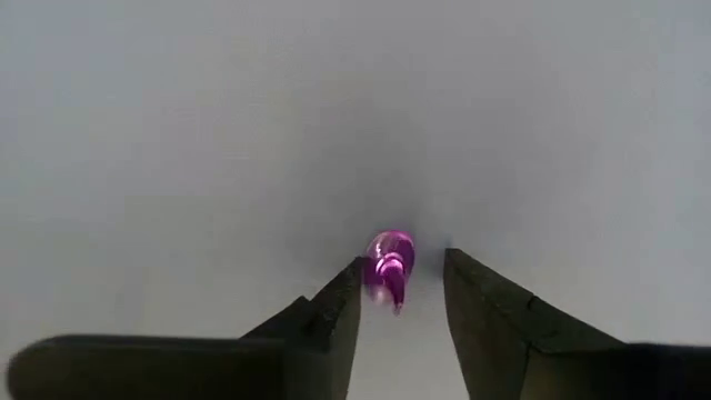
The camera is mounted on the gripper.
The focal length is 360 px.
Q1. Please determine how far apart the purple trinket at column 389, row 265 and point column 54, row 240 are.
(A) 20.3 cm
(B) 4.3 cm
(C) 9.3 cm
A1. C

Q2. What distance is the purple trinket at column 389, row 265 from the camera at?
(A) 6.2 cm
(B) 10.1 cm
(C) 3.8 cm
A2. B

Q3. Give me the range from the camera to point column 47, row 268.
(A) 2.1 cm
(B) 1.0 cm
(C) 10.0 cm
(D) 4.6 cm
A3. C

Q4. how far apart point column 108, row 265 and point column 47, row 268
Use cm.
A4. 1.7 cm

